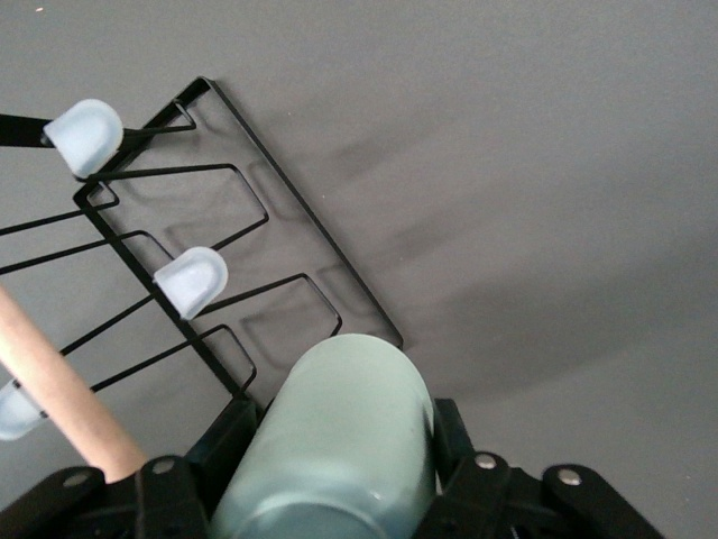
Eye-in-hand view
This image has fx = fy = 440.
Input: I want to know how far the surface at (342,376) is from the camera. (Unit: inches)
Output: 6.2
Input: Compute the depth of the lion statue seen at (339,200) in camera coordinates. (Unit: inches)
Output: Not in the image.
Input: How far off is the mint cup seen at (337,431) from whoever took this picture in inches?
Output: 4.9
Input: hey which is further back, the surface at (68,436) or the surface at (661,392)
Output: surface at (661,392)
